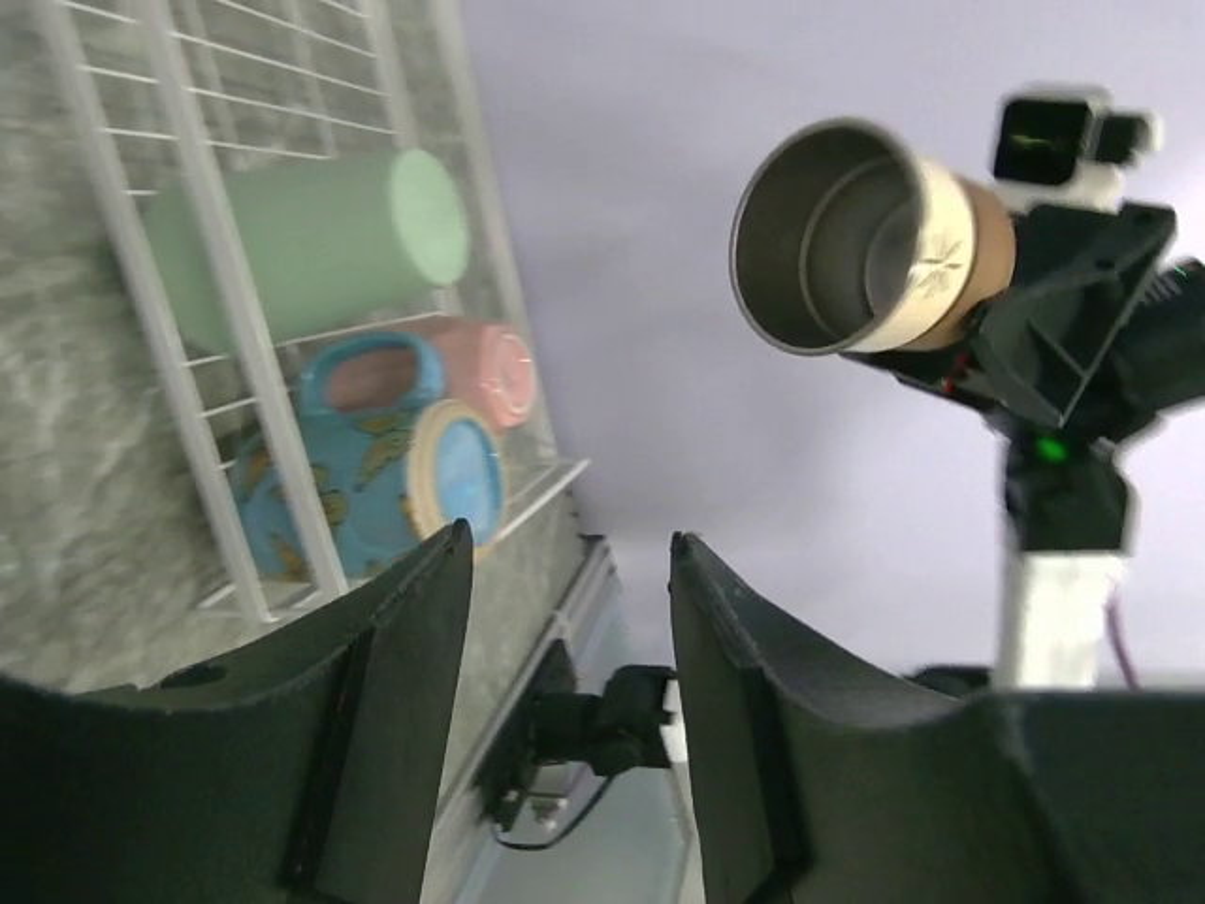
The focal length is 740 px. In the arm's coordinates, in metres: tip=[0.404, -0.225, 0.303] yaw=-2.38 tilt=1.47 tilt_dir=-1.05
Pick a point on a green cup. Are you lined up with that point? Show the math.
Green cup: at (349, 236)
Spot straight below the gripper: left of the image
Error right in the image ≈ 0.051 m
Error up in the image ≈ 0.165 m
Image right, in the arm's axes = (cos(yaw), sin(yaw)) = (cos(-2.38), sin(-2.38)) = (-0.724, -0.690)
Image up, in the arm's axes = (-sin(yaw), cos(yaw)) = (0.690, -0.724)
Move = error right · image right + error up · image up = 0.051 · (-0.724, -0.690) + 0.165 · (0.690, -0.724) = (0.077, -0.155) m
Target = tip + move = (0.404, -0.225) + (0.077, -0.155) = (0.481, -0.380) m
Distance to move = √(0.077² + (-0.155)²) = 0.173 m
Lined up (within 0.02 m)? 0.173 ≥ 0.02, so no
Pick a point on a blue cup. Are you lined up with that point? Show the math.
Blue cup: at (407, 466)
Spot straight below the gripper: left of the image
Error right in the image ≈ 0.110 m
Error up in the image ≈ 0.084 m
Image right, in the arm's axes = (cos(yaw), sin(yaw)) = (cos(-2.38), sin(-2.38)) = (-0.724, -0.690)
Image up, in the arm's axes = (-sin(yaw), cos(yaw)) = (0.690, -0.724)
Move = error right · image right + error up · image up = 0.110 · (-0.724, -0.690) + 0.084 · (0.690, -0.724) = (-0.022, -0.137) m
Target = tip + move = (0.404, -0.225) + (-0.022, -0.137) = (0.382, -0.362) m
Distance to move = √((-0.022)² + (-0.137)²) = 0.139 m
Lined up (within 0.02 m)? 0.139 ≥ 0.02, so no
